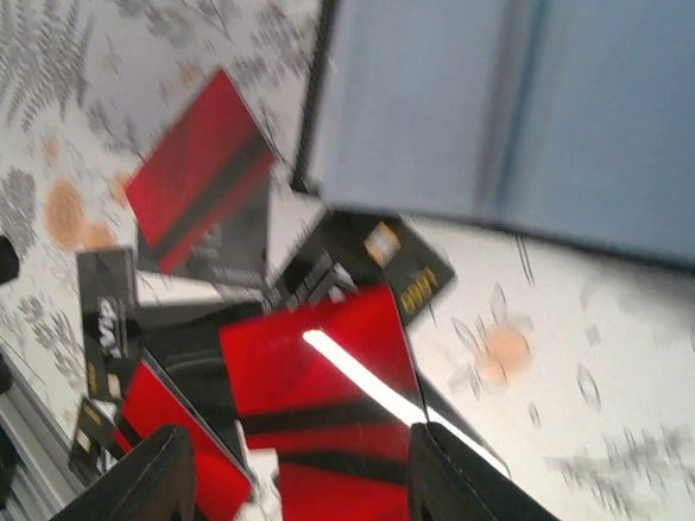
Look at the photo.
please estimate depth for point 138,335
252 millimeters.
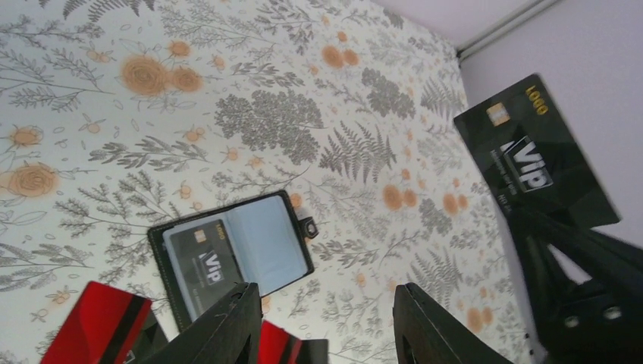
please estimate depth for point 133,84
334 millimeters.
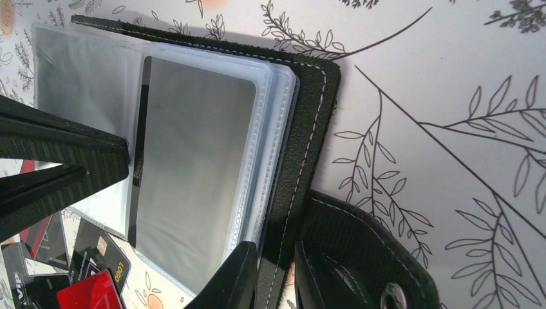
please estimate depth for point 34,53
156 millimeters.
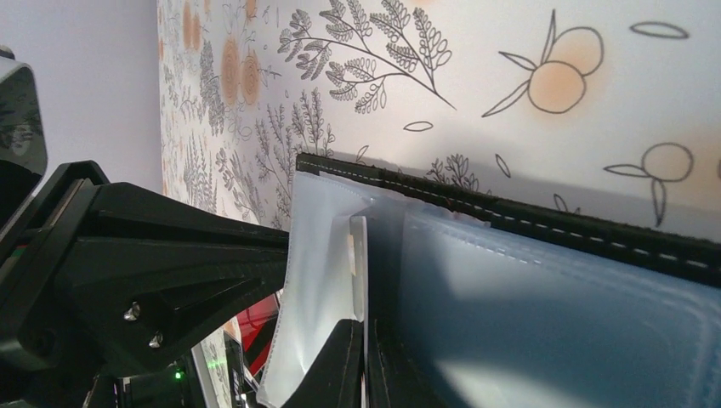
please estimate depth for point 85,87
506 millimeters.
